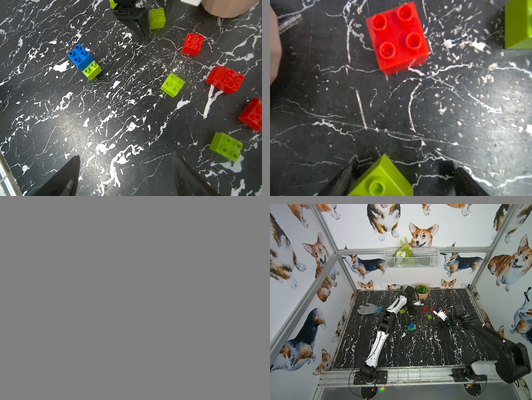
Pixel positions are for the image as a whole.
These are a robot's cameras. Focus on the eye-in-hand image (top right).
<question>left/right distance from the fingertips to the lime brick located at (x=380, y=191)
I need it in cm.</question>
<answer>Left by 1.4 cm.</answer>
